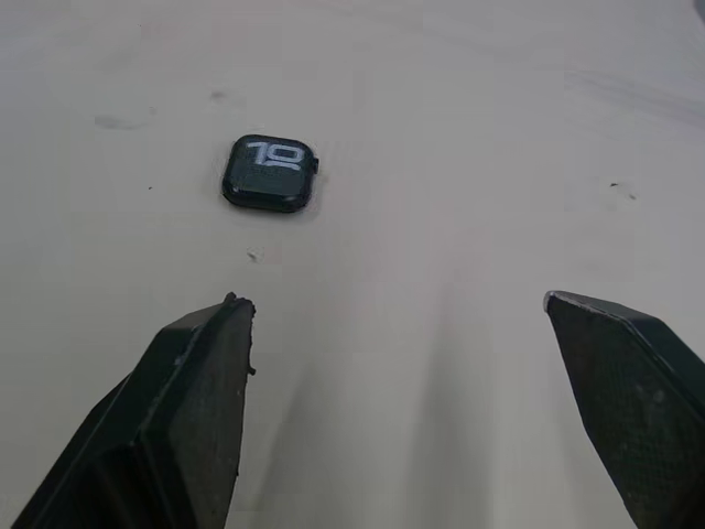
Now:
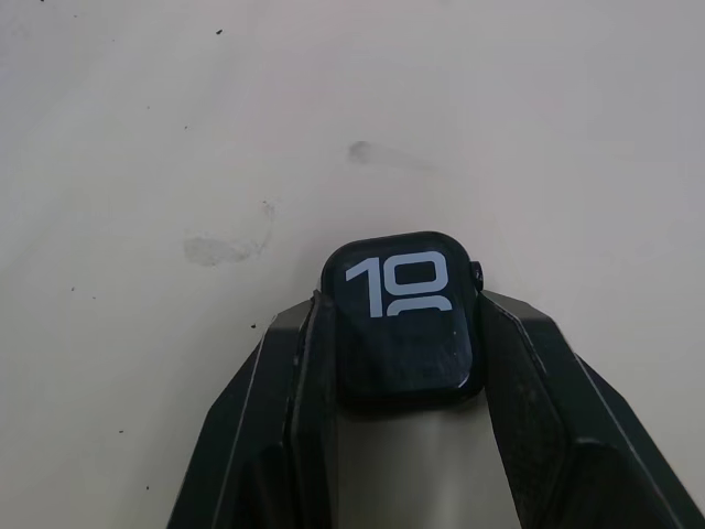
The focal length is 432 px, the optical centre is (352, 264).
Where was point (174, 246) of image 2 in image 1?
[48, 112]
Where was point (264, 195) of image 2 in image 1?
[121, 98]
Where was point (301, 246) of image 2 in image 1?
[136, 125]
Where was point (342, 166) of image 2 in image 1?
[178, 93]
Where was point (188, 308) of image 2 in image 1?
[48, 142]
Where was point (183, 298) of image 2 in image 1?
[46, 137]
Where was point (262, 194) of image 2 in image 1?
[120, 98]
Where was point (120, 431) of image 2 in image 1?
out of view
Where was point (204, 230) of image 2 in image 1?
[72, 108]
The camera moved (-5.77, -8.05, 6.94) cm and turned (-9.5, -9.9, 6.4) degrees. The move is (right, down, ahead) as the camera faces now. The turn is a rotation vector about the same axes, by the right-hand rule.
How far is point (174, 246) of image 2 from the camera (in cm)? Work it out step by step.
Same point in image 1: (48, 112)
Lens distortion: small
Corrected for the turn = (48, 112) rotated by (9.5, 9.9, -6.4) degrees = (116, 77)
Disparity in y = 77 - 246 = -169 px
Pixels from centre = 77 - 264 = -187 px
Depth = (focal length · move down - pixels from centre · move ahead) / disparity = (432 · (-8.05) - (-187) · 6.94) / (-169) = (-3477.6 - (-1297.78)) / (-169) = -2179.82 / (-169) = 12.9 cm
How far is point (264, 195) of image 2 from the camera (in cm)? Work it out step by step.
Same point in image 1: (121, 98)
Lens distortion: small
Corrected for the turn = (121, 98) rotated by (9.5, 9.9, -6.4) degrees = (176, 50)
Disparity in y = 50 - 195 = -145 px
Pixels from centre = 50 - 264 = -214 px
Depth = (focal length · move down - pixels from centre · move ahead) / disparity = (432 · (-8.05) - (-214) · 6.94) / (-145) = (-3477.6 - (-1485.16)) / (-145) = -1992.44 / (-145) = 13.7 cm
